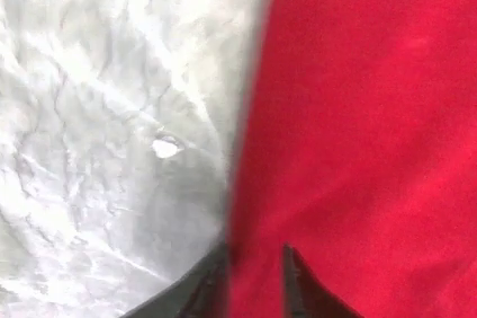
The estimated depth of the red t-shirt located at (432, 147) from the camera is 0.149 meters.
The side of the gripper that the red t-shirt is on is the right.
